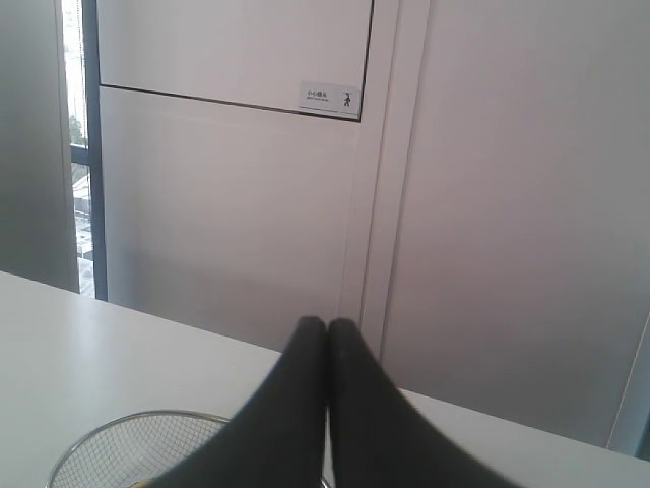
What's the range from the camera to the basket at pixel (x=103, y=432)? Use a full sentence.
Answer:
From where the picture was taken, the basket at pixel (x=103, y=432) is about 59.2 centimetres away.
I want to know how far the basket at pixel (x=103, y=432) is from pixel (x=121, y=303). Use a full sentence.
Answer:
The distance separating the basket at pixel (x=103, y=432) and pixel (x=121, y=303) is roughly 98.4 centimetres.
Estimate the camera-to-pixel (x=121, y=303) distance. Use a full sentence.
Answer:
Pixel (x=121, y=303) lies at roughly 151.2 centimetres from the camera.
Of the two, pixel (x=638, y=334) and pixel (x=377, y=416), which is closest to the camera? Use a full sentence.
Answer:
Comparing how far pixel (x=638, y=334) and pixel (x=377, y=416) are from the camera, the nearer is pixel (x=377, y=416).
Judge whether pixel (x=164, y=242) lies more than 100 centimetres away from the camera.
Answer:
yes
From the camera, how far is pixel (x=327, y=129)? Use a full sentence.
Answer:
Pixel (x=327, y=129) has a depth from the camera of 114.0 centimetres.
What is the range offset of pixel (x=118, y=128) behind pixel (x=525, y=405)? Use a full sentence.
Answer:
From the camera, pixel (x=118, y=128) is more distant than pixel (x=525, y=405) by 19.2 centimetres.
